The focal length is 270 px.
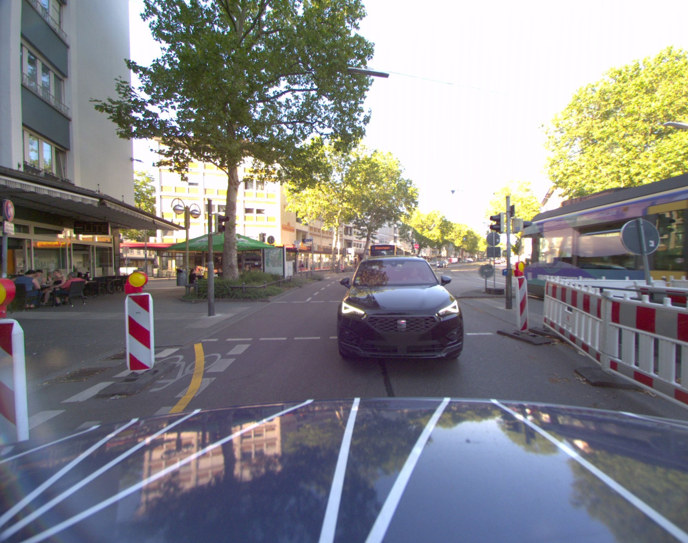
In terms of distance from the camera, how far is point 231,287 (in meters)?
10.9

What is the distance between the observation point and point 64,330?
22.7ft

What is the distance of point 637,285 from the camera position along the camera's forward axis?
585cm

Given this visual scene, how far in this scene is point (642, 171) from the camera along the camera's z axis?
22.3 m

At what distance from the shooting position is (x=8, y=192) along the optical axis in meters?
6.69

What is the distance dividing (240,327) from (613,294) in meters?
8.22

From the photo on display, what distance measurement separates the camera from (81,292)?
9855 mm

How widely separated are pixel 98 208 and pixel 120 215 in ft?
8.64

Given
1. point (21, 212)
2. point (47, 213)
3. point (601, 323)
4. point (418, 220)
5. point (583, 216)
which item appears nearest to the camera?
point (601, 323)

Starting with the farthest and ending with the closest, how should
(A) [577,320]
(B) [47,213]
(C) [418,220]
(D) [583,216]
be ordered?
(C) [418,220] → (B) [47,213] → (D) [583,216] → (A) [577,320]

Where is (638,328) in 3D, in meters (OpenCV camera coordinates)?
(3.09, 0.60, 2.63)

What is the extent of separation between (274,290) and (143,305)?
4.78 meters

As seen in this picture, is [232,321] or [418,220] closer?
[232,321]

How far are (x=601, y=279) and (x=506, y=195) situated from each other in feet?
185

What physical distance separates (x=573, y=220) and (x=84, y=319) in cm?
1480

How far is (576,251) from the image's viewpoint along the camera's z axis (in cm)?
753

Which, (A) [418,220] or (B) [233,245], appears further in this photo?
(A) [418,220]

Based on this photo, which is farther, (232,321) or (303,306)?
(303,306)

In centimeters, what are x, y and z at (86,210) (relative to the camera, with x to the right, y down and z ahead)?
(-949, -228, 1032)

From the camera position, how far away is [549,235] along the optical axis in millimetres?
8659

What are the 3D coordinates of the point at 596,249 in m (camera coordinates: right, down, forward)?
(6.93, -0.60, 6.90)

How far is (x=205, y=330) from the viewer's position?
6826 millimetres

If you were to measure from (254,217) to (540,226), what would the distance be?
29095 millimetres
